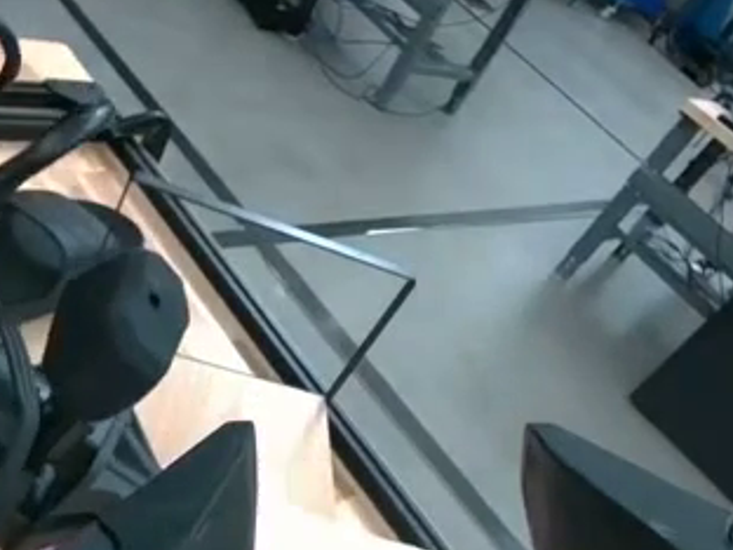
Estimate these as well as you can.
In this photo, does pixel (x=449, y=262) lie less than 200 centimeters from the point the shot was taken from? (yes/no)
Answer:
no
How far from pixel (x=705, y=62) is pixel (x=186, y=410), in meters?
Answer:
5.528 meters
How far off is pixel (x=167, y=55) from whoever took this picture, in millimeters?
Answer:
3224 millimeters
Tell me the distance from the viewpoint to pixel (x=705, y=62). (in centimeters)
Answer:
528.1 centimeters
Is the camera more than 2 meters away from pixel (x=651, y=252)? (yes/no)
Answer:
yes
